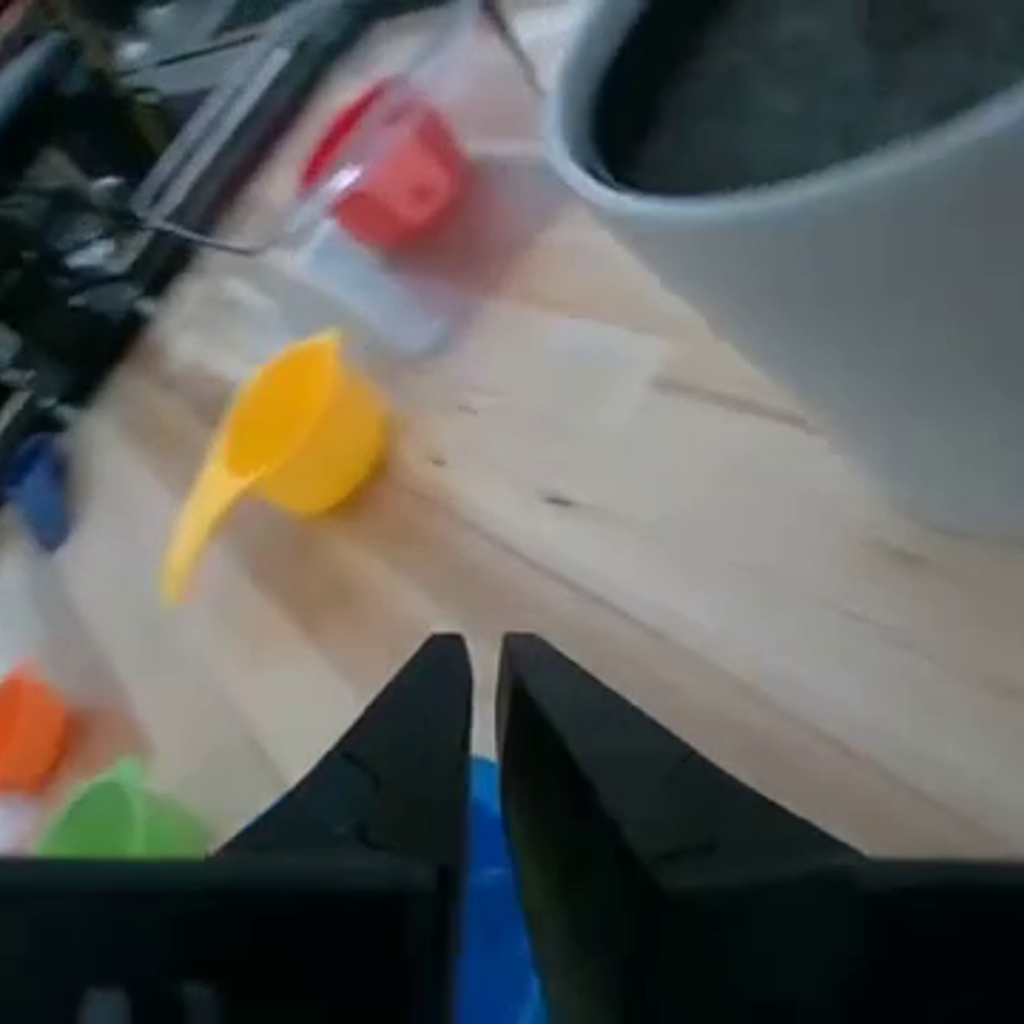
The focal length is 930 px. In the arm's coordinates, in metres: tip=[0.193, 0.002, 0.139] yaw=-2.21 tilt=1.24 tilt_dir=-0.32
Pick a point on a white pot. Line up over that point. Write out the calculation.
White pot: pixel (1008, 288)
Spot straight below the gripper: (933, 979)
Error right in the image ≈ 0.071 m
Error up in the image ≈ 0.068 m
Image right, in the arm's axes = (cos(yaw), sin(yaw)) = (cos(-2.21), sin(-2.21)) = (-0.597, -0.803)
Image up, in the arm's axes = (-sin(yaw), cos(yaw)) = (0.803, -0.597)
Move = error right · image right + error up · image up = 0.071 · (-0.597, -0.803) + 0.068 · (0.803, -0.597) = (0.012, -0.098) m
New position = tip + move = (0.193, 0.002) + (0.012, -0.098) = (0.205, -0.096) m
Distance to move = √(0.012² + (-0.098)²) = 0.099 m
Lined up before the move (within 0.02 m)? 0.099 ≥ 0.02, so no
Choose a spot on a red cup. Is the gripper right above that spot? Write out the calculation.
Red cup: pixel (396, 203)
Spot straight below the gripper: (933, 979)
Error right in the image ≈ -0.114 m
Error up in the image ≈ 0.403 m
Image right, in the arm's axes = (cos(yaw), sin(yaw)) = (cos(-2.21), sin(-2.21)) = (-0.597, -0.803)
Image up, in the arm's axes = (-sin(yaw), cos(yaw)) = (0.803, -0.597)
Move = error right · image right + error up · image up = -0.114 · (-0.597, -0.803) + 0.403 · (0.803, -0.597) = (0.392, -0.149) m
New position = tip + move = (0.193, 0.002) + (0.392, -0.149) = (0.585, -0.147) m
Distance to move = √(0.392² + (-0.149)²) = 0.419 m
Lined up (within 0.02 m)? 0.419 ≥ 0.02, so no
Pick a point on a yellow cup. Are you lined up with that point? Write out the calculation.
Yellow cup: pixel (302, 436)
Spot straight below the gripper: (933, 979)
Error right in the image ≈ -0.155 m
Error up in the image ≈ 0.236 m
Image right, in the arm's axes = (cos(yaw), sin(yaw)) = (cos(-2.21), sin(-2.21)) = (-0.597, -0.803)
Image up, in the arm's axes = (-sin(yaw), cos(yaw)) = (0.803, -0.597)
Move = error right · image right + error up · image up = -0.155 · (-0.597, -0.803) + 0.236 · (0.803, -0.597) = (0.282, -0.016) m
New position = tip + move = (0.193, 0.002) + (0.282, -0.016) = (0.475, -0.014) m
Distance to move = √(0.282² + (-0.016)²) = 0.282 m
Lined up (within 0.02 m)? 0.282 ≥ 0.02, so no
